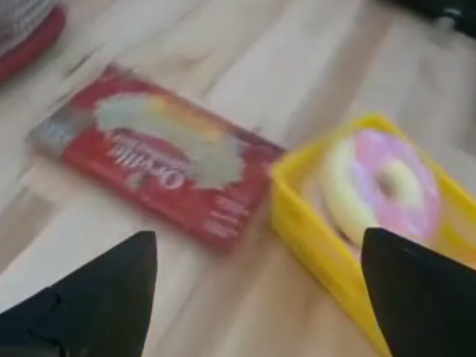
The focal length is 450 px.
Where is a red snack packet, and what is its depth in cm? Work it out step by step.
Pixel: (183, 161)
Edges: (71, 98), (258, 203)
Apparent size = sqrt((258 - 71)^2 + (203 - 98)^2) = 214 px
Physical size: about 16.4 cm
Distance from the camera = focal length * physical size / apparent size = 450 * 16.4 / 214 = 34.5 cm
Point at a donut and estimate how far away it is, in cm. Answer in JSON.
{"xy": [377, 179], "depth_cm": 29.0}
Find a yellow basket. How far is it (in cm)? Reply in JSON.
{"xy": [472, 229], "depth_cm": 30.1}
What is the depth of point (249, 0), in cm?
52.3
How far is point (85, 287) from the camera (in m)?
0.073
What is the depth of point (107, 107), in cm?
34.8
